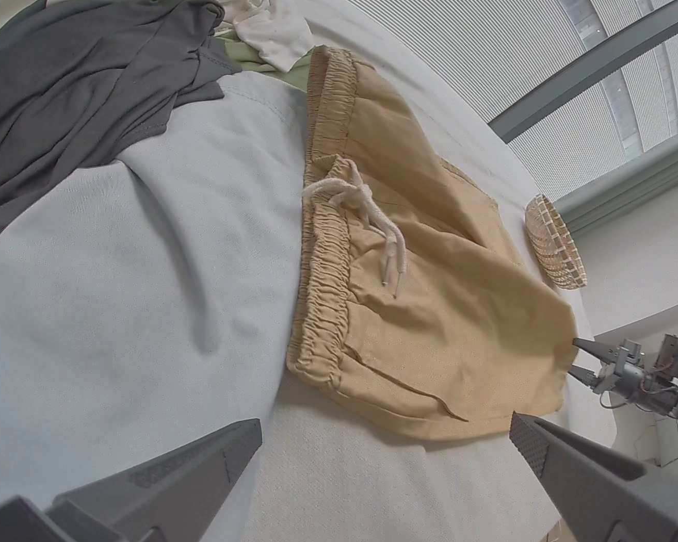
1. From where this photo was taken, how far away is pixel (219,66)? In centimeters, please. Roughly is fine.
Around 18 centimeters.
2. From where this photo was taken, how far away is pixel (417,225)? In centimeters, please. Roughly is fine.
Around 24 centimeters.
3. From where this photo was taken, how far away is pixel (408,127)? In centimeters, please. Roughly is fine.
Around 22 centimeters.
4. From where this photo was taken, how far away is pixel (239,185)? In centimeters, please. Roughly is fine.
Around 16 centimeters.
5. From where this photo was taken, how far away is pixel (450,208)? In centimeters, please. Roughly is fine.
Around 25 centimeters.
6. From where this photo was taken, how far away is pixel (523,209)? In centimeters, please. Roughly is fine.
Around 66 centimeters.
